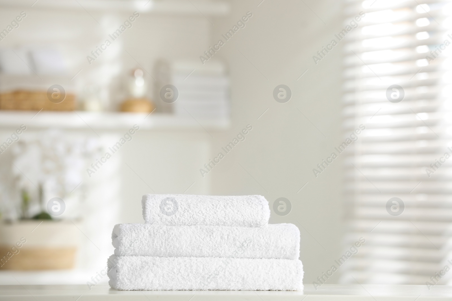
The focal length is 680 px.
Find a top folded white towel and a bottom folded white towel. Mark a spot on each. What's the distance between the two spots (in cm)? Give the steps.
Top folded white towel: at (205, 210), depth ~ 116.9 cm
Bottom folded white towel: at (204, 274), depth ~ 113.4 cm
Offset in the image plane ~ 10.5 cm
Depth offset = 116.9 - 113.4 = 3.5 cm
Straight-line distance = sqrt(offset in the image plane**2 + depth offset**2) = sqrt(10.5**2 + 3.5**2) = 11.1 cm
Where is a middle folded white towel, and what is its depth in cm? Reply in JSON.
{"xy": [206, 241], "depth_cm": 114.5}
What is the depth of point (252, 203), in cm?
118.5
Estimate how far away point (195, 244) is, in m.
1.141
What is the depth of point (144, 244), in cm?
113.2
